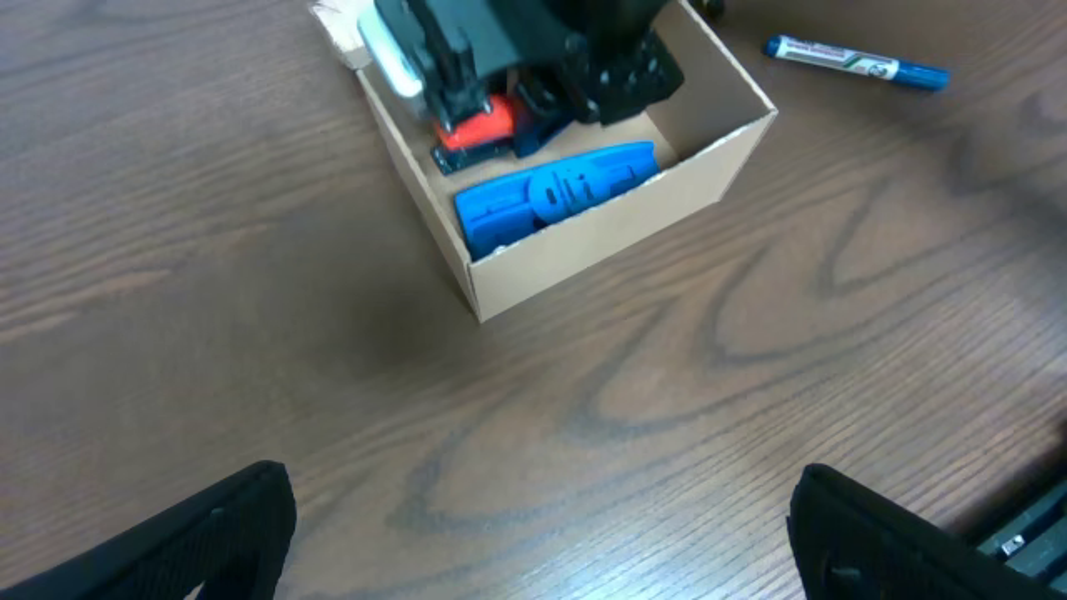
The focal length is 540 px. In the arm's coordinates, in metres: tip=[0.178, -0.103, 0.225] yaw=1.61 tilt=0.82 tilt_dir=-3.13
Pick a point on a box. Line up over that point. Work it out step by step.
Box: at (706, 127)
Going straight down, the gripper lands at: (522, 500)
Error right in the image ≈ 0.113 m
Error up in the image ≈ 0.228 m
Image right, in the arm's axes = (cos(yaw), sin(yaw)) = (cos(1.61), sin(1.61)) = (-0.039, 0.999)
Image up, in the arm's axes = (-sin(yaw), cos(yaw)) = (-0.999, -0.039)
Move = error right × image right + error up × image up = 0.113 × (-0.039, 0.999) + 0.228 × (-0.999, -0.039) = (-0.232, 0.104) m
New position = tip + move = (0.178, -0.103) + (-0.232, 0.104) = (-0.054, 0.001) m
Length of the move = √((-0.232)² + 0.104²) = 0.254 m
Lined up before moving (within 0.02 m)? 0.254 ≥ 0.02, so no
